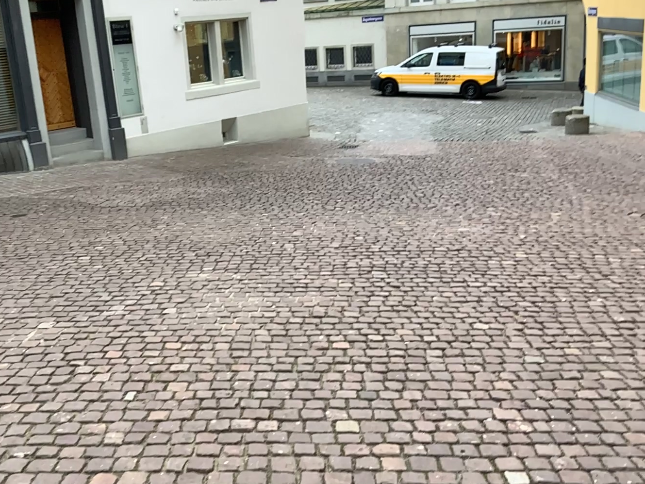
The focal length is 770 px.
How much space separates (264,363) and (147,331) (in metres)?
0.94

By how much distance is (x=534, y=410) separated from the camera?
11.3ft

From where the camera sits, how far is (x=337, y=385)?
3717mm

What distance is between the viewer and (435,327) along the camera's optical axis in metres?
4.56

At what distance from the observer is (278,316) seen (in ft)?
15.9

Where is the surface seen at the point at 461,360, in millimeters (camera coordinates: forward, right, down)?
(4044, 716, 612)

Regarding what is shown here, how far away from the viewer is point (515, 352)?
4.13 metres

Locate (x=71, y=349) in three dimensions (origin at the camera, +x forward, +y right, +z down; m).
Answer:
(4.26, -1.40, 0.60)

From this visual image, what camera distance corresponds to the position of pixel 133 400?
355cm

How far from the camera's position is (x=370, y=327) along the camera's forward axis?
4.58m

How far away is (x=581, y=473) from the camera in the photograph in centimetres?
290

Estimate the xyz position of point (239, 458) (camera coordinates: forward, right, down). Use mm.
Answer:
(3005, -325, 842)

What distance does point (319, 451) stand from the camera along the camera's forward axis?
10.1 feet
